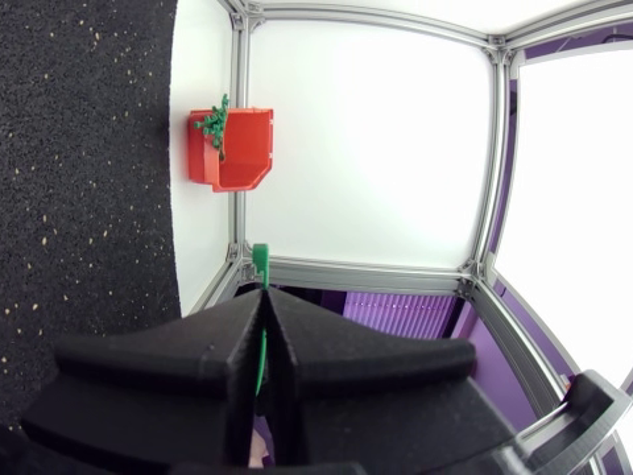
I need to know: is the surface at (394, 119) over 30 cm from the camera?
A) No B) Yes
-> B) Yes
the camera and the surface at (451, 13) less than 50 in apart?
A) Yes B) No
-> A) Yes
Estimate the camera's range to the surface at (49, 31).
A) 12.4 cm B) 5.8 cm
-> A) 12.4 cm
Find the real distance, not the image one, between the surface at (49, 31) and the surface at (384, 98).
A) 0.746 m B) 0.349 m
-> A) 0.746 m
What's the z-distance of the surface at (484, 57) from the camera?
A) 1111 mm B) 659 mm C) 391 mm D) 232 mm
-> B) 659 mm
